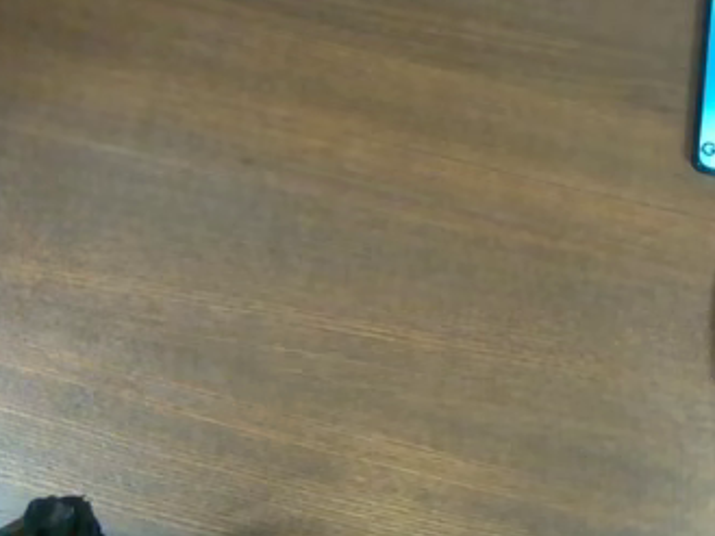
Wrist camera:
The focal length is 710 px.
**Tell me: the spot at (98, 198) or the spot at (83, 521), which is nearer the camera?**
The spot at (83, 521)

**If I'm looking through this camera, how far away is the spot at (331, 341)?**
Approximately 382 mm

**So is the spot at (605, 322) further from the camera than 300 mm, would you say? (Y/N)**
Y

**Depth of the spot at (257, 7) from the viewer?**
Approximately 429 mm

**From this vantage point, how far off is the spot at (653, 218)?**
Approximately 392 mm

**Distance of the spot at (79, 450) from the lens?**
Approximately 373 mm

